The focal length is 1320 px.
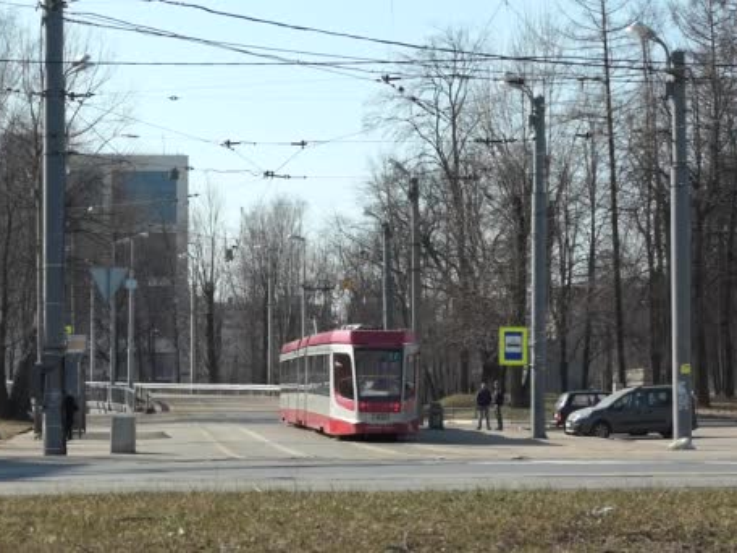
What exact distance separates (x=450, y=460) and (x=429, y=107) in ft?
110

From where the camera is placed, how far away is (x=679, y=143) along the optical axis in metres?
31.1

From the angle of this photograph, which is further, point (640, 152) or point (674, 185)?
point (640, 152)

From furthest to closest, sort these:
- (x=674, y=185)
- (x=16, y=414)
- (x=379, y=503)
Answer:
(x=16, y=414) → (x=674, y=185) → (x=379, y=503)

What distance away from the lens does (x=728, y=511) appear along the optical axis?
13205 millimetres

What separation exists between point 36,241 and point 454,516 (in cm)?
3560

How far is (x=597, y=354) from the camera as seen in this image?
246 feet

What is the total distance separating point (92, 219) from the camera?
4731 centimetres

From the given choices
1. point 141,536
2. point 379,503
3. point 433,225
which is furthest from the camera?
point 433,225

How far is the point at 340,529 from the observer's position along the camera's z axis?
11646mm

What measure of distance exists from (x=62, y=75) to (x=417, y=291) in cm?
2027

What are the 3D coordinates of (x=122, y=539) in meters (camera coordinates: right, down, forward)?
(-2.06, 2.20, 11.01)

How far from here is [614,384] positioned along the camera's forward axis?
6180 centimetres

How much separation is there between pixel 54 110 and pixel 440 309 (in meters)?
38.8

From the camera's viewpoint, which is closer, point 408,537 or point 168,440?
point 408,537

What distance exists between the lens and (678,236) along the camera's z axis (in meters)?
31.0

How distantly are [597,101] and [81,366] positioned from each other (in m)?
26.5

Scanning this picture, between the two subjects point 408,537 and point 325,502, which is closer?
point 408,537

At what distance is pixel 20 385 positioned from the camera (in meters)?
49.8

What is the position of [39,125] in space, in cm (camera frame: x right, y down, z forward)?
(-1169, -537, 4672)

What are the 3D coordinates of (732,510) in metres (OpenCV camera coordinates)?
(3.67, 2.36, 13.39)

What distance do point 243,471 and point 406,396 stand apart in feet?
40.1

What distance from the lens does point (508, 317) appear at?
2169 inches
